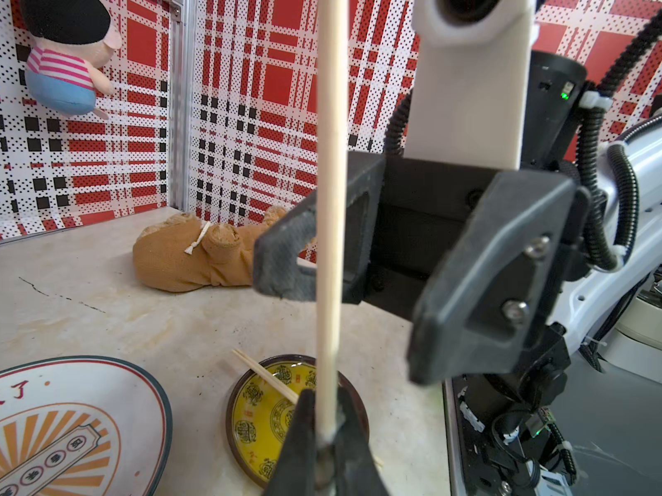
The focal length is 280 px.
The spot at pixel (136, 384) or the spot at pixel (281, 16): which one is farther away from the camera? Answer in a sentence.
Of the two, the spot at pixel (136, 384) and the spot at pixel (281, 16), the farther is the spot at pixel (281, 16).
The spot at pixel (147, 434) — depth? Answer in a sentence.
The spot at pixel (147, 434) appears at a camera distance of 247 millimeters.
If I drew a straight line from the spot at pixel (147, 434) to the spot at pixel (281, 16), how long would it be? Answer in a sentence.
The distance separating the spot at pixel (147, 434) and the spot at pixel (281, 16) is roughly 714 millimeters.
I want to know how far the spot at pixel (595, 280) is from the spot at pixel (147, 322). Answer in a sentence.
In the real scene, the spot at pixel (595, 280) and the spot at pixel (147, 322) are separated by 534 millimeters, point to point.
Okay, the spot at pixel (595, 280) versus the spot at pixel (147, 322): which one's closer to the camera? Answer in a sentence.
Depth-wise, of the spot at pixel (595, 280) and the spot at pixel (147, 322), the nearer is the spot at pixel (595, 280).
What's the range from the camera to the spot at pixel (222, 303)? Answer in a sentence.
Looking through the camera, the spot at pixel (222, 303) is about 446 millimeters away.
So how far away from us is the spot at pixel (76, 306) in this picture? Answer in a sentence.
The camera depth at the spot at pixel (76, 306) is 365 millimeters.
